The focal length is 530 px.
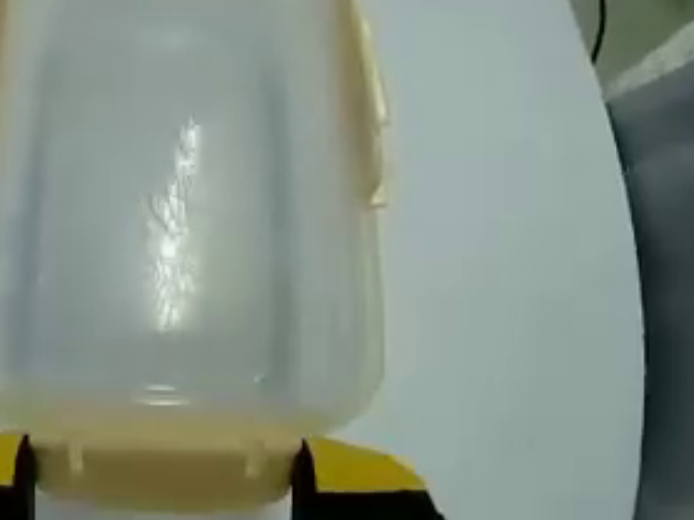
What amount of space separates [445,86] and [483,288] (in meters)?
0.105

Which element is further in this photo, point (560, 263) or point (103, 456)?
point (560, 263)

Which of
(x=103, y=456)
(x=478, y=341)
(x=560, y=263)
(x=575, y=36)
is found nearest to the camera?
(x=103, y=456)

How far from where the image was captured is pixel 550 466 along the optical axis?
249 millimetres

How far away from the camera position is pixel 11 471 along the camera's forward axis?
79 mm

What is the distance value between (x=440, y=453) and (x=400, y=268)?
0.086 meters

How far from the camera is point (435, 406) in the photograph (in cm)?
23.1

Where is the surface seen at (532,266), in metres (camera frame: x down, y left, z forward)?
(0.006, -0.099, 0.265)

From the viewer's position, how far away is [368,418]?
218 mm

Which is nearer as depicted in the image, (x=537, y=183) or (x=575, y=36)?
(x=537, y=183)

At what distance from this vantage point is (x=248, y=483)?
4.50 inches

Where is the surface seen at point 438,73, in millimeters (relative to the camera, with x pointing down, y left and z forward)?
(-95, -53, 269)

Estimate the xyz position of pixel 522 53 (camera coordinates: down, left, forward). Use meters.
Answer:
(-0.118, -0.117, 0.299)

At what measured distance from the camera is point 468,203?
0.844 feet

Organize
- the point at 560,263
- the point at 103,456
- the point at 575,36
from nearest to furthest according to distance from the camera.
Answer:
the point at 103,456, the point at 560,263, the point at 575,36

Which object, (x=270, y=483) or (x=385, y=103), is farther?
(x=385, y=103)

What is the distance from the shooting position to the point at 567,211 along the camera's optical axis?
282 mm

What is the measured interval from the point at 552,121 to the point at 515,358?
138 millimetres

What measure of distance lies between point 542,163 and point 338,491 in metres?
0.239

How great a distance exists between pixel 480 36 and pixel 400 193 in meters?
0.122

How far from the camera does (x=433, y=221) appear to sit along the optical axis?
248 mm

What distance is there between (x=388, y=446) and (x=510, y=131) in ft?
0.566

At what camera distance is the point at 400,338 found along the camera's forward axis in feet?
0.756
